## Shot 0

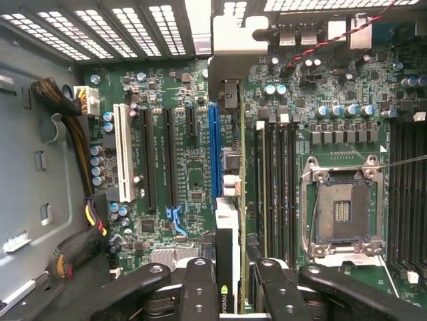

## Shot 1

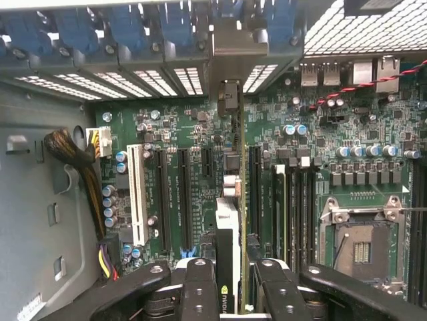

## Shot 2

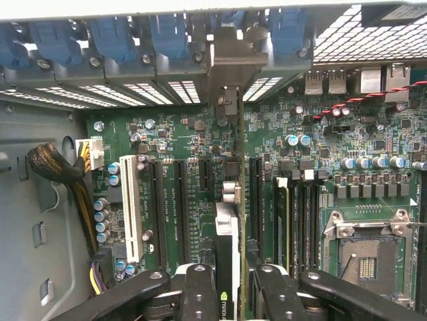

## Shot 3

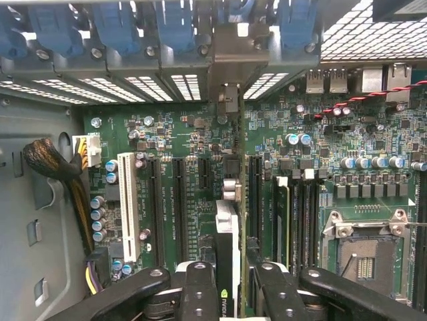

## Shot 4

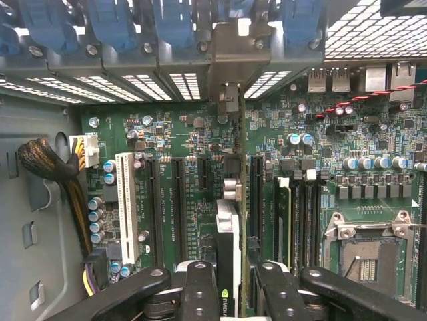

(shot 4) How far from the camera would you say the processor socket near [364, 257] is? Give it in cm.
21.8 cm
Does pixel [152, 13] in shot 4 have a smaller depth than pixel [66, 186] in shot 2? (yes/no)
yes
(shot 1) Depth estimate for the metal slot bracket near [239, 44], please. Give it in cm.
11.0 cm
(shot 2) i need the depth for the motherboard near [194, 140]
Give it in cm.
21.4 cm
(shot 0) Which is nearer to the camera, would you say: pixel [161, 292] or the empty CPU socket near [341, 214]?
pixel [161, 292]
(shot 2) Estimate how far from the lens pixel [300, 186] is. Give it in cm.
21.4 cm
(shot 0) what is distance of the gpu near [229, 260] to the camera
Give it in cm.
12.4 cm
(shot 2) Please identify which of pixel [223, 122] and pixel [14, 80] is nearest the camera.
pixel [14, 80]
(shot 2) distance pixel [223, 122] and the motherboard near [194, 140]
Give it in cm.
2.8 cm
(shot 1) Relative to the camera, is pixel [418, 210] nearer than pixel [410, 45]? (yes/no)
no
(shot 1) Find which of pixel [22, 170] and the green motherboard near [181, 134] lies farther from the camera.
the green motherboard near [181, 134]
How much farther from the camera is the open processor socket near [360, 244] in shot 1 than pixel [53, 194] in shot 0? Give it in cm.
3.7 cm
